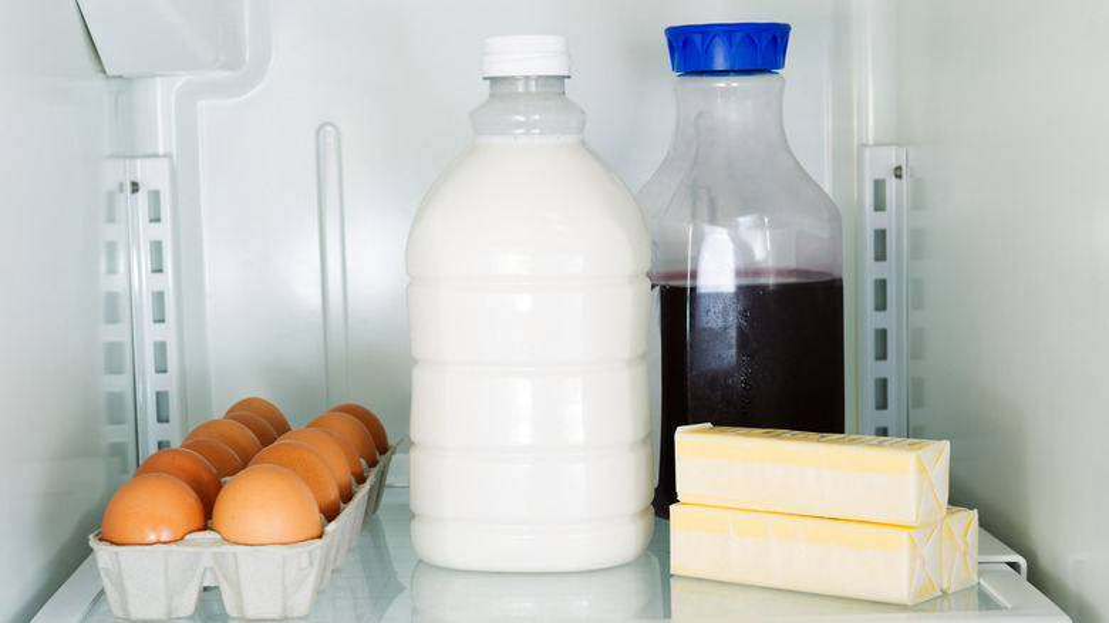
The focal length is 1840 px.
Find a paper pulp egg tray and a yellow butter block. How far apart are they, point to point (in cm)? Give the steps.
Paper pulp egg tray: pixel (233, 566), depth ≈ 79.8 cm
Yellow butter block: pixel (812, 472), depth ≈ 80.3 cm
Gap across the image ≈ 25.4 cm
Depth gap = 80.3 − 79.8 = 0.5 cm
Total distance = √(gap across the image² + depth gap²) = √(25.4² + 0.5²) = 25.4 cm
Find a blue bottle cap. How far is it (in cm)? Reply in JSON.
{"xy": [727, 47], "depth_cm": 90.5}
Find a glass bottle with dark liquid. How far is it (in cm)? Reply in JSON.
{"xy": [740, 251], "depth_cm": 91.6}
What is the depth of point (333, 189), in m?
1.056
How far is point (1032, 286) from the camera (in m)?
0.848
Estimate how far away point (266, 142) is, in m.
1.054
